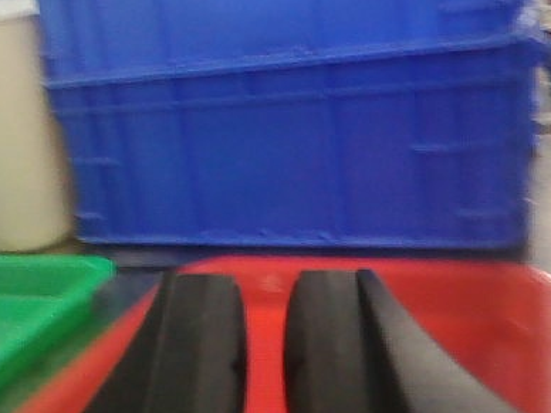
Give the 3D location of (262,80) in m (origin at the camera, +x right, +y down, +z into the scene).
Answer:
(-0.011, -0.102, 0.555)

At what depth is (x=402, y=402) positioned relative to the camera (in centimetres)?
7.9

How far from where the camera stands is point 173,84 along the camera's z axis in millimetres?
585

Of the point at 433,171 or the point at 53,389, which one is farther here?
the point at 433,171

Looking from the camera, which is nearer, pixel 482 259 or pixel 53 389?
pixel 53 389

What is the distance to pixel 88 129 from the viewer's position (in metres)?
0.63

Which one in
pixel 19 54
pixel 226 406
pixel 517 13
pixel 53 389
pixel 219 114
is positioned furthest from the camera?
pixel 19 54

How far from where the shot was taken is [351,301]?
103 mm

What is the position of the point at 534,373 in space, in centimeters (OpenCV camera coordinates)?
(13.3, 8.5, 37.4)

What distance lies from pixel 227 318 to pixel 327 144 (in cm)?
46.5

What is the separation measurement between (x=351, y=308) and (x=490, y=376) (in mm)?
321

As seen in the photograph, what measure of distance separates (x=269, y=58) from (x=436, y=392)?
0.49 m

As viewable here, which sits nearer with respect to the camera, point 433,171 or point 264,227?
point 433,171

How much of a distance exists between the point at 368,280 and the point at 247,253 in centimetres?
50.8

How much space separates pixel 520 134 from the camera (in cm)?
51.6

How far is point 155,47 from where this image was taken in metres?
0.58

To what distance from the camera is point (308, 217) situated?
0.59 m

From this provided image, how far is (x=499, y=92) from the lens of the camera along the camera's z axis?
19.54 inches

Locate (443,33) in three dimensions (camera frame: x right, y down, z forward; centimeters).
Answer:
(12.1, -12.4, 49.4)

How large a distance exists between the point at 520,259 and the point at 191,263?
0.879 ft

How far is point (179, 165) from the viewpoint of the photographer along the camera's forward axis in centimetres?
61.5

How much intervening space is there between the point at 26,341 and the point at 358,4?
32.7cm

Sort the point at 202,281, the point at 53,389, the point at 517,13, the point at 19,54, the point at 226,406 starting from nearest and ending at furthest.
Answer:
the point at 226,406, the point at 202,281, the point at 53,389, the point at 517,13, the point at 19,54
